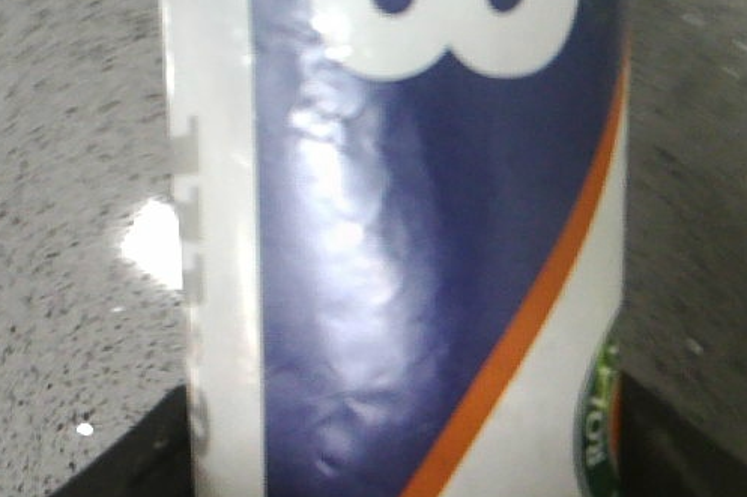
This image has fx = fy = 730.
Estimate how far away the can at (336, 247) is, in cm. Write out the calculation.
True span ≈ 5.3 cm
Endpoints: (182, 247), (624, 247)
Apparent span = 624 - 182 = 442 px
Depth = focal length × true span / apparent span = 730 × 5.3 / 442 = 8.8 cm
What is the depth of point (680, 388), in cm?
19.5
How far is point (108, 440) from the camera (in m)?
0.21
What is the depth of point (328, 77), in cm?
7.7
